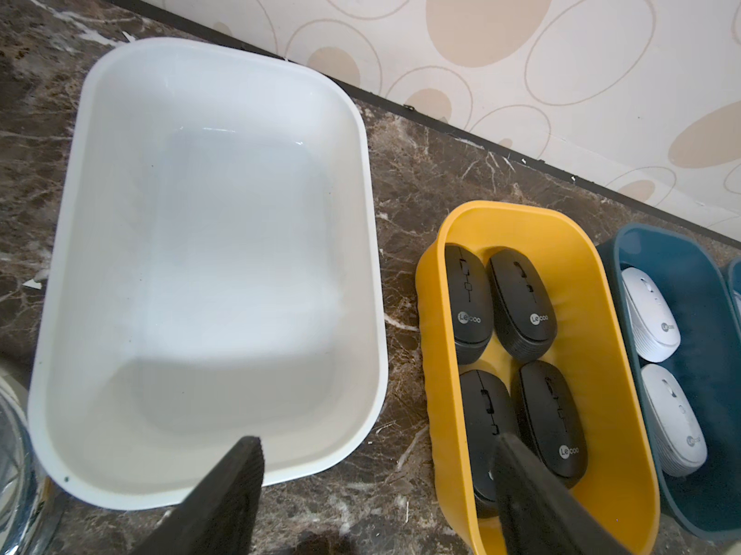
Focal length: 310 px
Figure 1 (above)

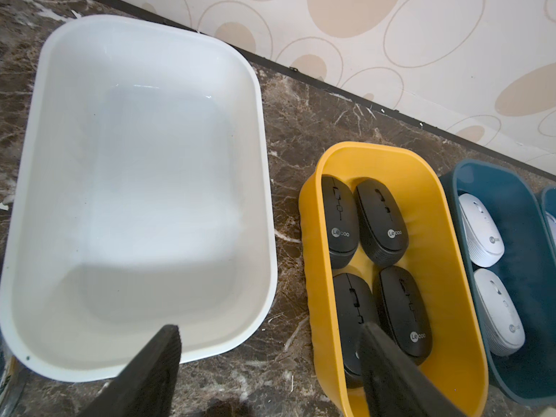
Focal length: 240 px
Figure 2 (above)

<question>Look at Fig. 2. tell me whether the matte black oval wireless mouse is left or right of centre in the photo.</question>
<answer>right</answer>
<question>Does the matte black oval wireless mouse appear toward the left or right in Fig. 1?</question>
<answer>right</answer>
